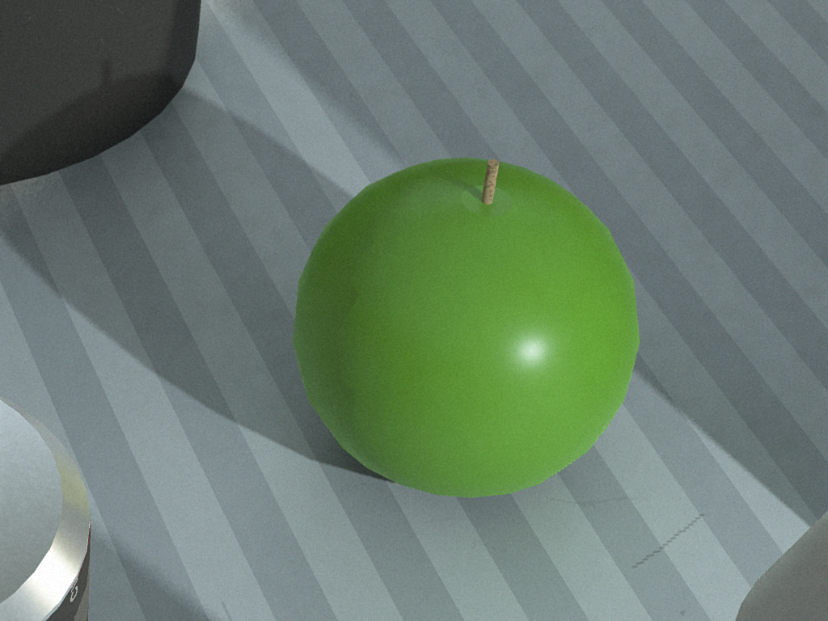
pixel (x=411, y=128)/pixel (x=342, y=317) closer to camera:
pixel (x=342, y=317)
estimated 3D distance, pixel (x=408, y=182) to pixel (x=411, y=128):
13.6 cm
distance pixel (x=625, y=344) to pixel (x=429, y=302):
4.8 cm
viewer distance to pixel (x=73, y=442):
51.1 cm
